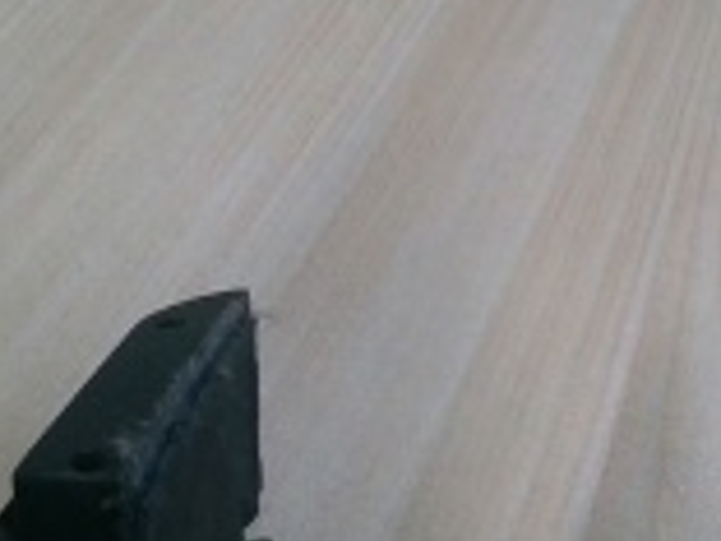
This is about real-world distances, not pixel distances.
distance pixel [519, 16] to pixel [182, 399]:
5.2 inches
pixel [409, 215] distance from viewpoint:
6.4 inches
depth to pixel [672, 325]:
5.9 inches
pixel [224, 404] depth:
3.5 inches
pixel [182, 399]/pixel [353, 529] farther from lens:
Pixel [353, 529]
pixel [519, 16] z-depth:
7.5 inches
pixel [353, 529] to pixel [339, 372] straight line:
0.9 inches
